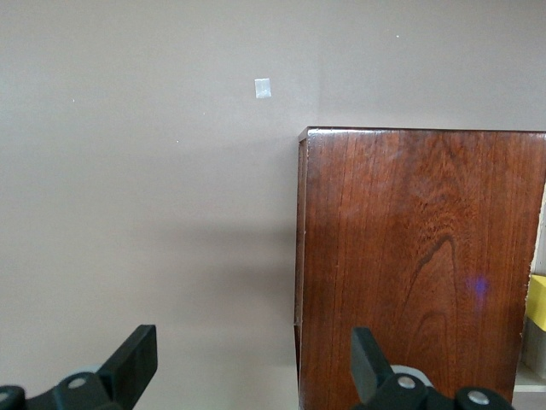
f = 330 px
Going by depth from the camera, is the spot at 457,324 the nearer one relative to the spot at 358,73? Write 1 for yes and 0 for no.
1
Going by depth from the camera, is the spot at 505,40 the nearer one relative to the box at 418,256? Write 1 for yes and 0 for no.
0
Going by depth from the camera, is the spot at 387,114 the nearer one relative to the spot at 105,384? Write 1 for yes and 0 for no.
0
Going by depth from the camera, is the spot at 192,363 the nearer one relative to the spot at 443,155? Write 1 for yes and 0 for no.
0
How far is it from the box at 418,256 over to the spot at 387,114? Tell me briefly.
The spot at 387,114 lies at a distance from the box at 418,256 of about 27.3 cm.
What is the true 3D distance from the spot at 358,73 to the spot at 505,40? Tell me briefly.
Straight-line distance, the spot at 358,73 to the spot at 505,40: 23.6 cm.
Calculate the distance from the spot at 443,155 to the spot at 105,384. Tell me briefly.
Measured in 3D, the distance from the spot at 443,155 to the spot at 105,384 is 35.0 cm.
